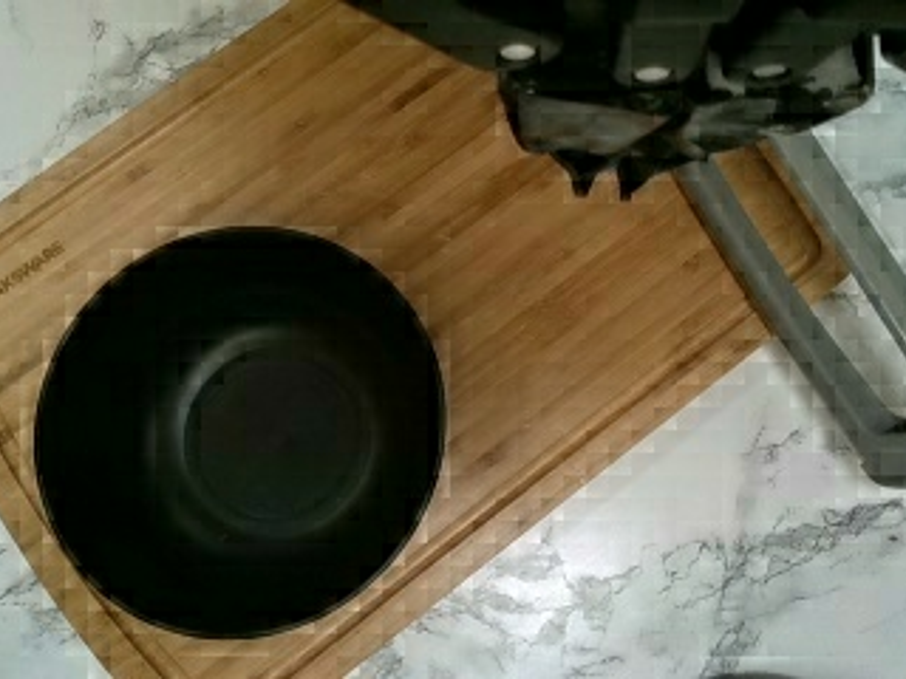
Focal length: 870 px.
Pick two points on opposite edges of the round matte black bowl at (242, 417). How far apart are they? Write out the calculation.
Real size: about 17.0 cm
Edge pixels: (239, 230), (239, 635)
Apparent size = 635 - 230 = 405 px
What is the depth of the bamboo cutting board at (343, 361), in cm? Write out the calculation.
Real size: about 29.1 cm
Edge pixels: (158, 96), (482, 560)
Apparent size = sqrt((482 - 158)^2 + (560 - 96)^2) = 566 px
Depth = focal length * real size / apparent size = 870 * 29.1 / 566 = 44.7 cm
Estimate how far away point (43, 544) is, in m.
0.416
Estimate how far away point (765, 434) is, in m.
0.430
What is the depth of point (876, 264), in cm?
36.8
